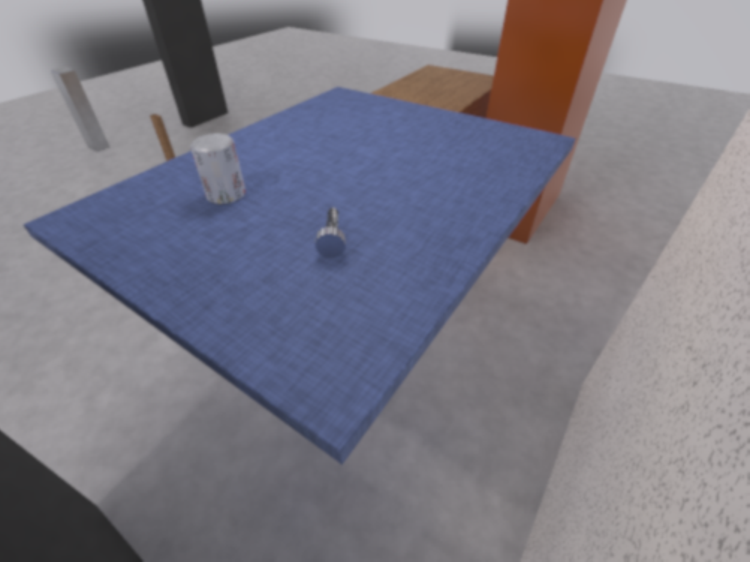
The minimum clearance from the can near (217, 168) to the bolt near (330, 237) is 0.19m.
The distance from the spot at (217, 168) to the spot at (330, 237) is 0.26m.
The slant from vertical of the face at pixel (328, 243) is 1°.
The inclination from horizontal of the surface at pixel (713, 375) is 90°.
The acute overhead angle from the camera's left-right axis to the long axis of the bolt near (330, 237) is 88°.
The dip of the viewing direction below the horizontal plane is 43°.
